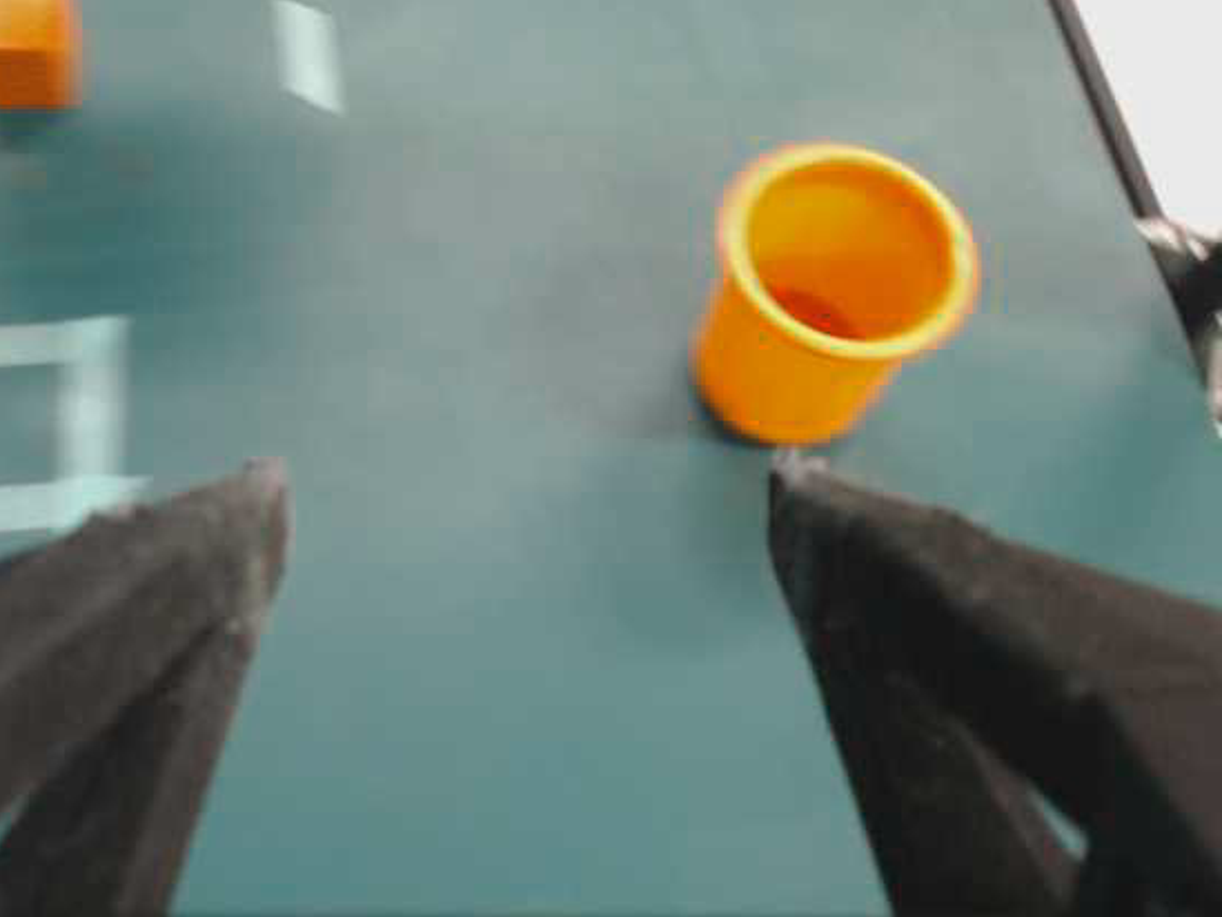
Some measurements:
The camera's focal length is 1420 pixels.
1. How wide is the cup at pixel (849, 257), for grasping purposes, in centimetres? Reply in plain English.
The physical width of the cup at pixel (849, 257) comes out to 5.7 cm.
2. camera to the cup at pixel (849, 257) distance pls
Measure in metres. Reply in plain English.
Seen from the camera, the cup at pixel (849, 257) lies at a depth of 0.372 m.
